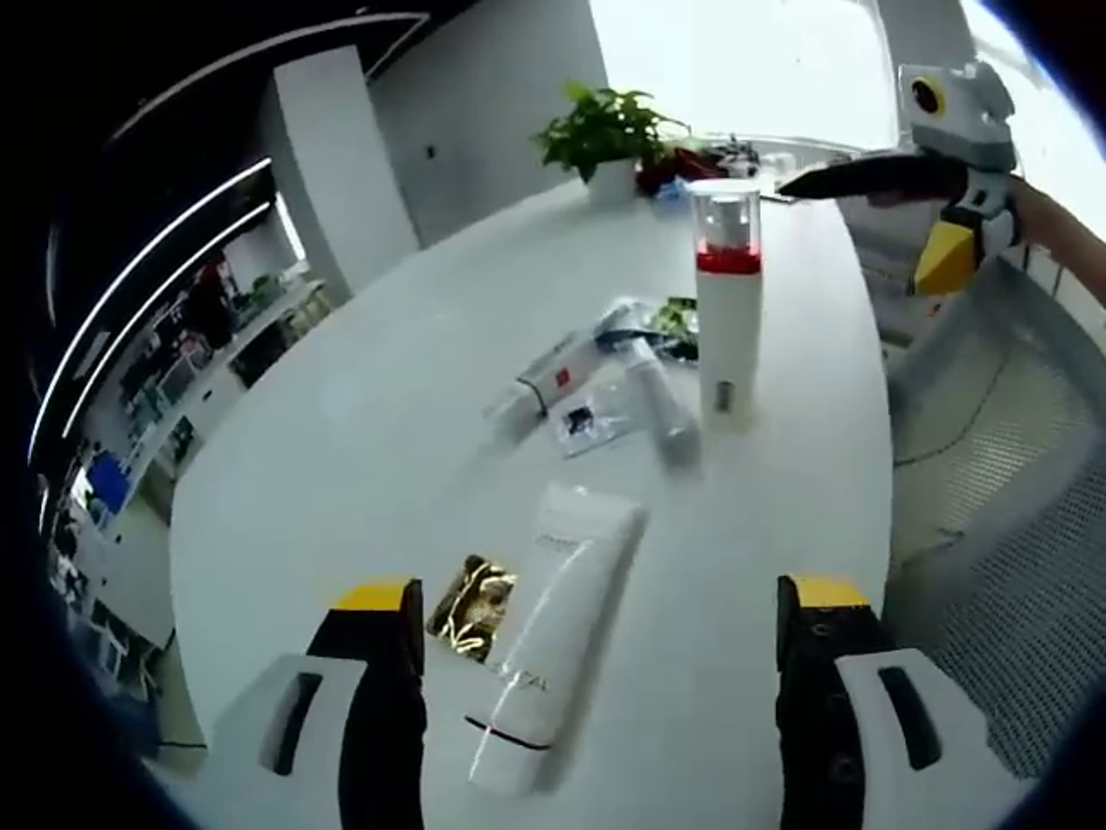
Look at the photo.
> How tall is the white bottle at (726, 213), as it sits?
16.3 cm
